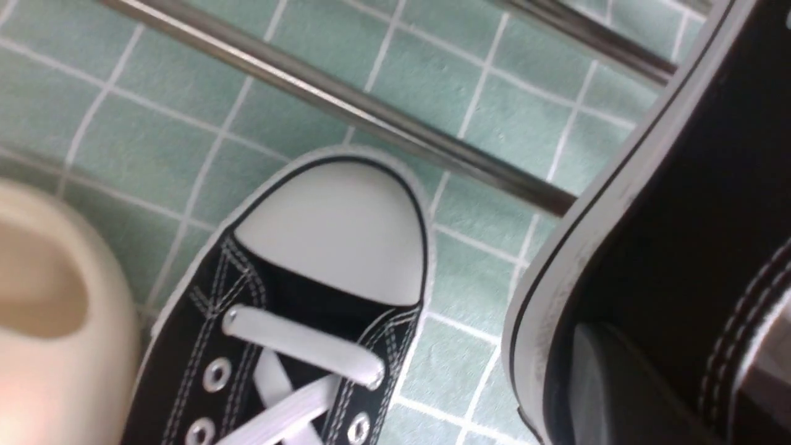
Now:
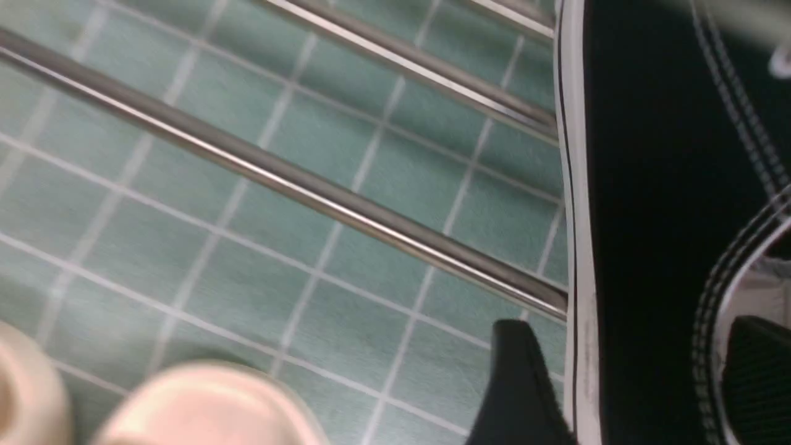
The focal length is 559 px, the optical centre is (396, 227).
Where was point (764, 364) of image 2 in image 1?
on the gripper
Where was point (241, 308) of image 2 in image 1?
[29, 131]
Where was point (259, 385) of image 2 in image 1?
[41, 205]
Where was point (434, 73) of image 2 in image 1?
out of view
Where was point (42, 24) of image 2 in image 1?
out of view
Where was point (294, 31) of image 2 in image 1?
out of view
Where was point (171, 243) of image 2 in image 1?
out of view
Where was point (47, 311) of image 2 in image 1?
out of view
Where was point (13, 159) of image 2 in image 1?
out of view
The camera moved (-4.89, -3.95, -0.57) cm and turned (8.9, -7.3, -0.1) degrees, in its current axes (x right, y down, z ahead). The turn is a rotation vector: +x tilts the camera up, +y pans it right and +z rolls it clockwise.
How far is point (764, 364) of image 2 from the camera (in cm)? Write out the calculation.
Match in image 1: it moves with the camera, so can't triangulate
Depth by eye ≈ 9.9 cm
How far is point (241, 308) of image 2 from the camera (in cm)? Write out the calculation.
Match in image 1: (29, 131)
Lens distortion: small
Corrected for the turn = (29, 131) rotated by (-8.9, 7.3, 0.1) degrees = (128, 222)
Disparity in x = 128 - 241 = -113 px
Pixels from centre = 128 - 396 = -268 px
Depth = (focal length × move right - pixels from centre × move ahead) / disparity = (559 × (-4.89) - (-268) × (-0.57)) / (-113) = (-2733.51 - 152.76) / (-113) = -2886.27 / (-113) = 25.5 cm
